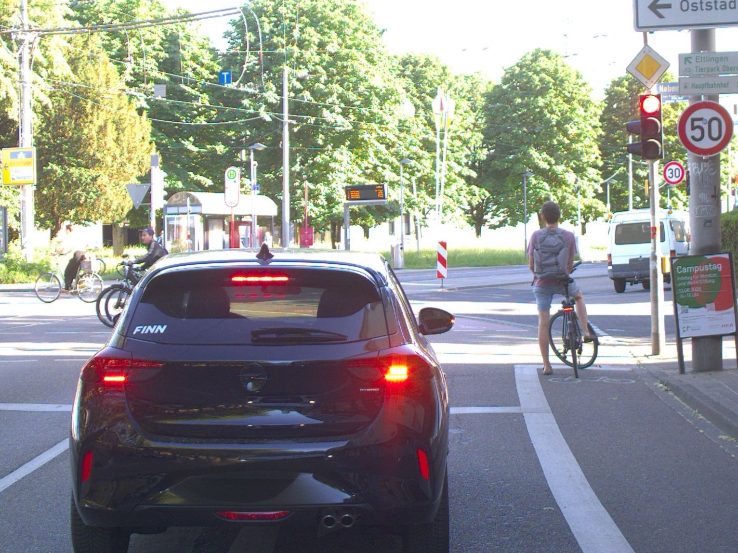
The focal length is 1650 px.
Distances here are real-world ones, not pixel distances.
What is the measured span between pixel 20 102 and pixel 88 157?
476 centimetres

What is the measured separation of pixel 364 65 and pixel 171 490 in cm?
6890

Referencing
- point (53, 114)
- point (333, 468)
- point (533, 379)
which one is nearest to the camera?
point (333, 468)

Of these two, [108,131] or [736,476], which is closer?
[736,476]

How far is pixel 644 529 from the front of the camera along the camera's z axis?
8.73 m

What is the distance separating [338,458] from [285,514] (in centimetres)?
35

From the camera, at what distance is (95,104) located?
63.6 meters

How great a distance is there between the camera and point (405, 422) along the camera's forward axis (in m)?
7.02

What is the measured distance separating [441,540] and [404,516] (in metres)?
0.20

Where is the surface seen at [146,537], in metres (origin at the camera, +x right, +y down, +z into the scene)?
(-0.98, 1.15, 7.31)

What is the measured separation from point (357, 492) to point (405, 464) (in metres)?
0.26

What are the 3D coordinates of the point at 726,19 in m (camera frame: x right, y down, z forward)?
(3.76, -2.69, 17.35)

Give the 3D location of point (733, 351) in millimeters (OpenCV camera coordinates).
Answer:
(4695, 953, 21245)

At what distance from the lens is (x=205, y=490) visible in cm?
694

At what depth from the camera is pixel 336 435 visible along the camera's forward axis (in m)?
6.96

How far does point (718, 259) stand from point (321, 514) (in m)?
32.9

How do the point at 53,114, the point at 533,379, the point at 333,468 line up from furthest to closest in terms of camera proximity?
the point at 53,114, the point at 533,379, the point at 333,468

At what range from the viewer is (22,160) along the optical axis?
55985 millimetres

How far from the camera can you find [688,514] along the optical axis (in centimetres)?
903

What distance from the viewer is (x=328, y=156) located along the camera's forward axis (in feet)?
249

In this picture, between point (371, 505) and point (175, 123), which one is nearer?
point (371, 505)

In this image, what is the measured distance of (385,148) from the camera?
3035 inches
